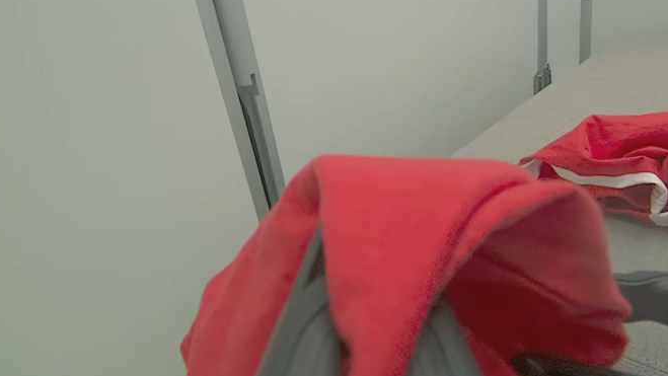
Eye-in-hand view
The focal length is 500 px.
Depth reading at pixel 146,158?
Answer: 67.9 cm
What's the distance from my viewpoint to pixel 156,225?
Answer: 70.5 cm
distance camera pixel 378,4
Answer: 94.1 cm
is the camera less than 3 cm away from pixel 476,232
Answer: No
Let me know the depth of pixel 275,137.
Answer: 83.4 cm
please estimate depth for pixel 639,137
Answer: 46.3 cm
